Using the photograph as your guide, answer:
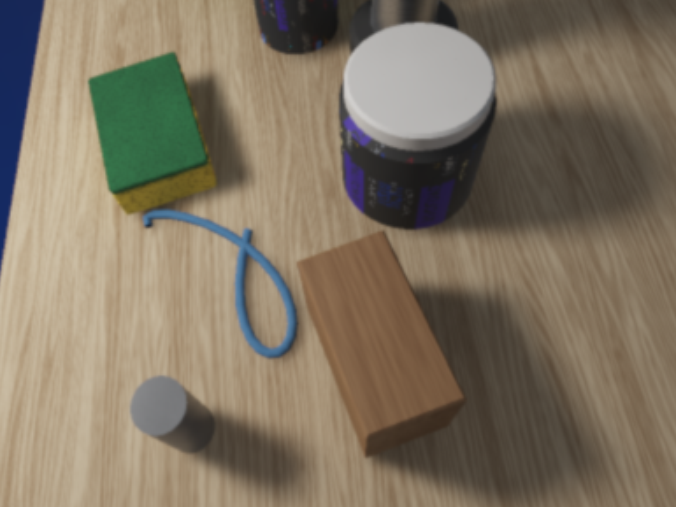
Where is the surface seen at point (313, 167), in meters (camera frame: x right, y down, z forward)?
(-0.018, -0.063, 0.440)

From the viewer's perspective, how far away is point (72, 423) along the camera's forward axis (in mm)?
370

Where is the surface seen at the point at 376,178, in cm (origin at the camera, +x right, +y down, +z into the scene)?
(2.3, -4.5, 36.3)

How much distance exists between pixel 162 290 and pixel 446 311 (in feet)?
0.61

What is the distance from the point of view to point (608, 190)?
42.5 centimetres

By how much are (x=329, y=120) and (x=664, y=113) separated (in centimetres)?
23.5

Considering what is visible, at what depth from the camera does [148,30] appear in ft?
1.65

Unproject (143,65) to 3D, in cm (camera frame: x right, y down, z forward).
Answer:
(-14.7, -14.2, 44.0)

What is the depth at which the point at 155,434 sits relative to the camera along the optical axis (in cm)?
29.9

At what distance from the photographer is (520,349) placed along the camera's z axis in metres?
0.38

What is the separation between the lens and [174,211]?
0.42m

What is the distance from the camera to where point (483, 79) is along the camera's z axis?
33.3 centimetres

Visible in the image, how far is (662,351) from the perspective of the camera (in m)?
0.38

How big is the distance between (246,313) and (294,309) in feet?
0.10

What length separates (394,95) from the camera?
33.1 cm
